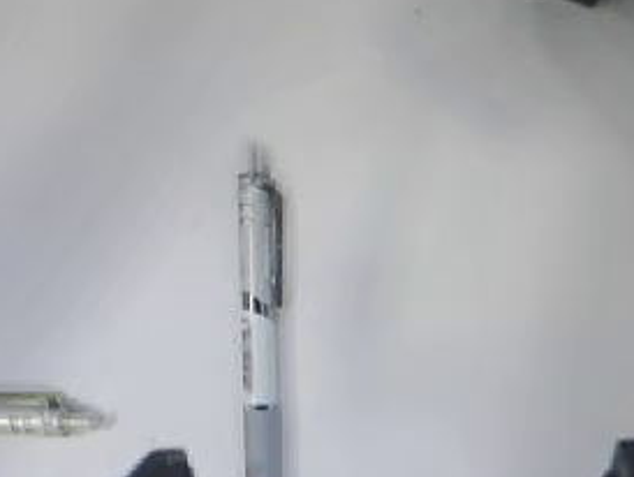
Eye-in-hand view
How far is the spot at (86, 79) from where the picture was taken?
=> About 17.5 in from the camera.
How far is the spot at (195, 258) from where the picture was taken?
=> About 16.5 in from the camera.
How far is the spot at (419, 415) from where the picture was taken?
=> About 15.2 in from the camera.
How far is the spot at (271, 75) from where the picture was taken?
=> About 16.7 in from the camera.
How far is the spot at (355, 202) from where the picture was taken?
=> About 16.0 in from the camera.
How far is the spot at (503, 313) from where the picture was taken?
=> About 15.2 in from the camera.
